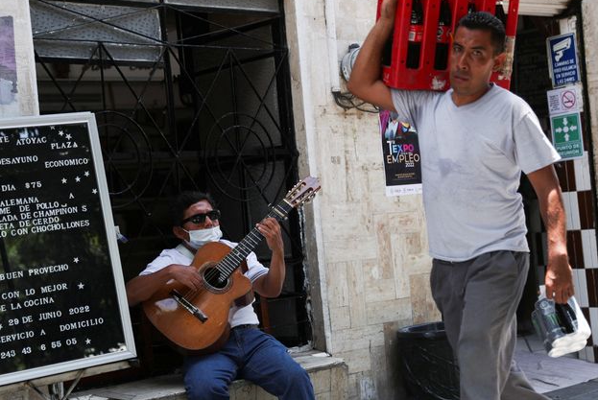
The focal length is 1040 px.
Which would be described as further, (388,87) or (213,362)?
(213,362)

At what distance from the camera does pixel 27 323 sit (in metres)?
4.49

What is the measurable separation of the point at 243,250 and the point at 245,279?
183 millimetres

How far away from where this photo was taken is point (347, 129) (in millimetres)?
6427

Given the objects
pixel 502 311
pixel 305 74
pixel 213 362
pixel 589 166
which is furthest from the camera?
pixel 589 166

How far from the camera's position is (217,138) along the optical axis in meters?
6.94

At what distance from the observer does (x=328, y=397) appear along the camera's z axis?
566 cm

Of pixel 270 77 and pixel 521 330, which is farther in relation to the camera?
pixel 521 330

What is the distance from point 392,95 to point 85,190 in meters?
1.49

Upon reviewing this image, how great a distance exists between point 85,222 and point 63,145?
0.36 metres

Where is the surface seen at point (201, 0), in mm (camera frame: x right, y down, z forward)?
(-573, -1168, 6074)

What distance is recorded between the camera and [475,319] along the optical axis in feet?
12.8

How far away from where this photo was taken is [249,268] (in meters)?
5.47

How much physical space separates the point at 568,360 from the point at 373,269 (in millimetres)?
2708

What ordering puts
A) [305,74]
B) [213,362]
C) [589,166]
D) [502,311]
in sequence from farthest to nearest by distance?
[589,166] > [305,74] > [213,362] > [502,311]

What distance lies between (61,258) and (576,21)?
5.15 meters

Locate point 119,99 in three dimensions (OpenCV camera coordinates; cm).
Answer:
(-113, -63, 653)

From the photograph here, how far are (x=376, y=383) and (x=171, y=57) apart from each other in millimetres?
2493

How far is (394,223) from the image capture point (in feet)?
21.6

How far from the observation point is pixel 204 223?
5386 millimetres

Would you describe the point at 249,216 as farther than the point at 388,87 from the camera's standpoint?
Yes

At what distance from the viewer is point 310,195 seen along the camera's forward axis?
5251 millimetres

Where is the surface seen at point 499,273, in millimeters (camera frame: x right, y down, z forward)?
(759, 280, 3927)
